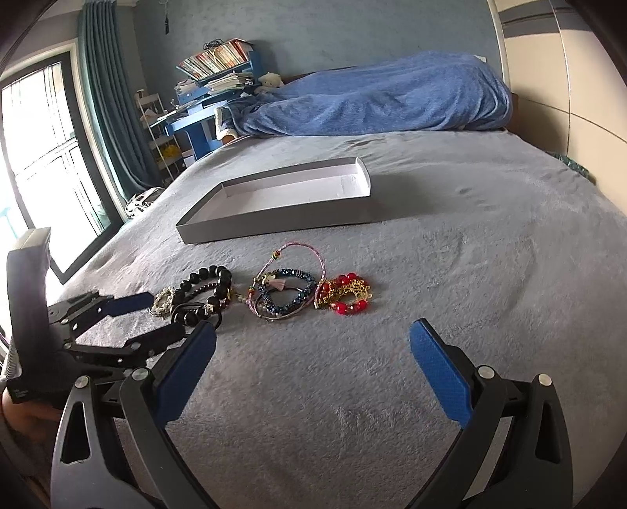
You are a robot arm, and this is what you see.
> How much is the distance from the spot at (171, 427) to the spot at (437, 438)? In metres, please. Answer in a sentence.
The actual distance between the spot at (171, 427) and the spot at (437, 438) is close to 0.187 m.
> What's the z-distance of the spot at (426, 157) from the camera? In metres, please. Answer in a sentence.
Looking through the camera, the spot at (426, 157) is about 0.494 m away.
> What's the depth of the spot at (308, 338) in this frame? In metres, please. Tell me briefly.
The depth at the spot at (308, 338) is 0.186 m.
> Report the depth value at the spot at (298, 459). In metres, please. Answer in a sentence.
The distance between the lens and the spot at (298, 459) is 0.108 m.
> depth of the spot at (437, 438)
In metres, please. Answer in a sentence.
The range from the camera to the spot at (437, 438) is 0.098 m.
> How far away from the viewer does the spot at (171, 427) sit? In metres, please. Answer in a sentence.
The distance between the lens and the spot at (171, 427) is 0.128 m.
> How much distance lies between the spot at (375, 385) and the spot at (205, 401), point to point? In metres, please. Answer in a sentence.
The distance from the spot at (375, 385) to the spot at (205, 401) is 0.126 m.
> The spot at (205, 401) is how far from the camera? In metres, please. Tell me briefly.
The depth of the spot at (205, 401) is 0.148 m.
